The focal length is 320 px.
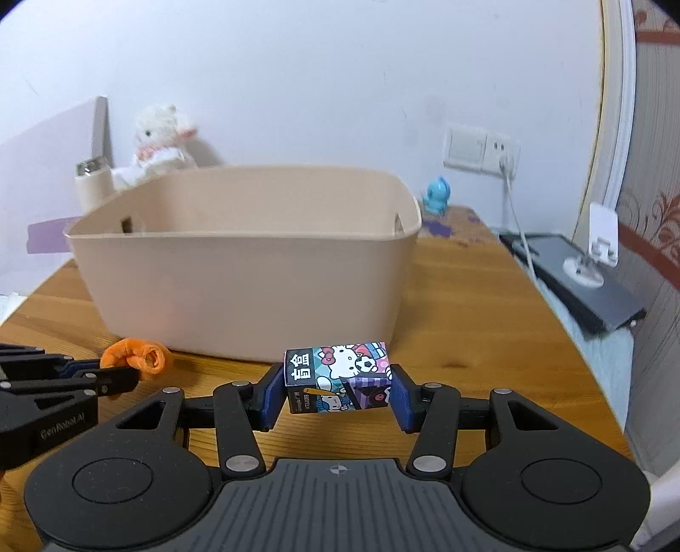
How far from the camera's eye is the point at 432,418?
7.6cm

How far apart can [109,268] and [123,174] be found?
0.39 m

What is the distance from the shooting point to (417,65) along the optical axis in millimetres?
481

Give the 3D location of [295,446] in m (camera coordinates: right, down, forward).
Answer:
(-0.030, 0.098, 0.190)

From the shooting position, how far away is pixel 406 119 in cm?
55.0

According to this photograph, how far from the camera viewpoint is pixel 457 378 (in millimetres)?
244

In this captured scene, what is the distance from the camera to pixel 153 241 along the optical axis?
165 millimetres

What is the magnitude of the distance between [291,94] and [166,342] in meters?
0.53

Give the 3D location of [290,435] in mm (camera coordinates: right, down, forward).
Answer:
(-34, 93, 197)

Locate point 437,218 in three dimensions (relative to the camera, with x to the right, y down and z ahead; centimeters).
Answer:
(18.1, -14.7, 55.8)

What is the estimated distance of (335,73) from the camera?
1.644ft

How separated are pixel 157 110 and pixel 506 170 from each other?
2.357 feet

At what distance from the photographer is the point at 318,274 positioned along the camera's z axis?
182mm

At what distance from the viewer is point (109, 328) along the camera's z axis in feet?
0.77

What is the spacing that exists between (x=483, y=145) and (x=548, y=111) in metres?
0.19

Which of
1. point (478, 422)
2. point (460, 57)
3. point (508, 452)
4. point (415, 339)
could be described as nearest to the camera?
point (508, 452)

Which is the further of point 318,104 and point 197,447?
point 318,104

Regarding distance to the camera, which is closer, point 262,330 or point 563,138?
point 262,330

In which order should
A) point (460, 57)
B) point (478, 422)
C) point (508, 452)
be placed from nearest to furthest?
point (508, 452)
point (478, 422)
point (460, 57)

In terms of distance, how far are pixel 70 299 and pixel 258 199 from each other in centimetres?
29.0

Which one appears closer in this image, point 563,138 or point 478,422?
point 478,422

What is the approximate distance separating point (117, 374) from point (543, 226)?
83.8 centimetres

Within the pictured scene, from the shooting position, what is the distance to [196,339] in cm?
21.7
